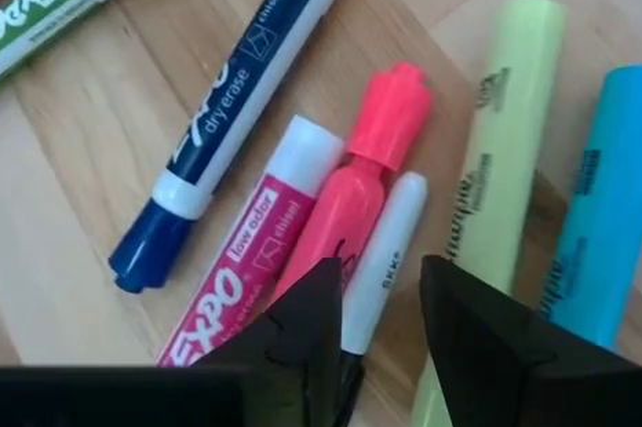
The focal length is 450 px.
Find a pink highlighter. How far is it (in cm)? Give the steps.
Location: (394, 109)
Edge pixels: (329, 177), (383, 202)
Apparent span = √((383 − 329)² + (202 − 177)²) = 60 px
Actual span ≈ 1.6 cm
Distance from the camera = focal length × actual span ÷ apparent span = 450 × 1.6 ÷ 60 = 12.0 cm
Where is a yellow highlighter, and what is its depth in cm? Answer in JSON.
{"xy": [517, 81], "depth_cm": 11.1}
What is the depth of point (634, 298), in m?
0.11
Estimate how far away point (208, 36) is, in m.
0.15
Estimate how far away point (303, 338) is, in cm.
6.6
